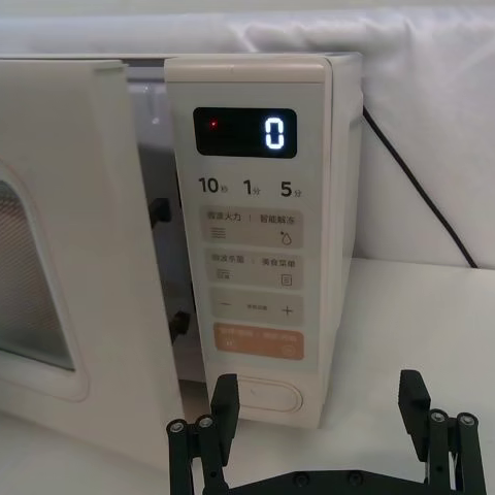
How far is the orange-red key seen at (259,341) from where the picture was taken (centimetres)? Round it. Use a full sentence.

Along the camera's viewing axis, the orange-red key seen at (259,341) is 26 centimetres out.

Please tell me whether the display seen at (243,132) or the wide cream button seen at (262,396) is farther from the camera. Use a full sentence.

Out of the display seen at (243,132) and the wide cream button seen at (262,396), the one further from the camera is the wide cream button.

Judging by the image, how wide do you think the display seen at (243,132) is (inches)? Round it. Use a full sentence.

Edge to edge, the display seen at (243,132) spans 1 inch.

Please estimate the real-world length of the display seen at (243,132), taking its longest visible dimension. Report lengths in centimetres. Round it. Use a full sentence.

The estimate for the length of the display seen at (243,132) is 5 centimetres.

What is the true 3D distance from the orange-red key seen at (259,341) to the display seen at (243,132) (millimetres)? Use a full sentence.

A string stretched from the orange-red key seen at (259,341) to the display seen at (243,132) would measure 130 millimetres.

